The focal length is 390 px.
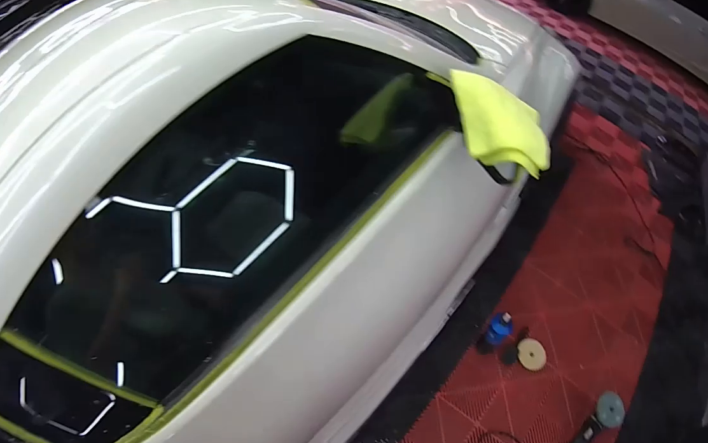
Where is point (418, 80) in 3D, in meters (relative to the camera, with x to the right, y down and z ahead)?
(0.146, -0.319, 0.826)

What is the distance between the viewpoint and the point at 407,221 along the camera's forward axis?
2.501ft

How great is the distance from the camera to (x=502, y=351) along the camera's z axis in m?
1.45

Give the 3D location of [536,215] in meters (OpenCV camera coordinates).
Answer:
(0.951, -0.069, 1.889)

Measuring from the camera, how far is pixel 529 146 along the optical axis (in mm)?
641

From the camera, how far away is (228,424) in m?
0.56

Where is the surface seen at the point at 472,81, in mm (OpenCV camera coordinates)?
(232, -282, 712)

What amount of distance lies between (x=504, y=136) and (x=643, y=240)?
1.87 metres

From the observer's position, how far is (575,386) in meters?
1.34

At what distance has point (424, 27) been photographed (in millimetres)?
1245

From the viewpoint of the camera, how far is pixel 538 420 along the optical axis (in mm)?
1259

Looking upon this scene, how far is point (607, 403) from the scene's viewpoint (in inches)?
44.39

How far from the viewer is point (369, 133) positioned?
2.818 ft
